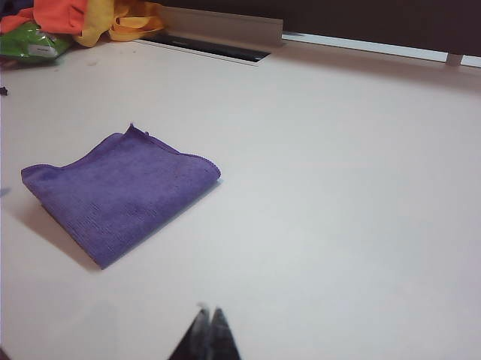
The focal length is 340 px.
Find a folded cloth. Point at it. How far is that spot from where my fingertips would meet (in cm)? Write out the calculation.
Where the fingertips would meet: pixel (212, 311), depth ≈ 9.6 cm
Folded cloth: pixel (121, 187), depth ≈ 37.0 cm
Forward = object depth - fingertip depth = 37.0 - 9.6 = 27.4 cm
Right of the fingertips ≈ -12.4 cm
Down from the fingertips ≈ -2.8 cm
Total distance = √(forward² + right² + down²) = √(27.4² + (-12.4)² + (-2.8)²) = 30.2 cm
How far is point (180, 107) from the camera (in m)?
0.544
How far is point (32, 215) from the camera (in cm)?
36.9
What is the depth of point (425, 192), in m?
0.354
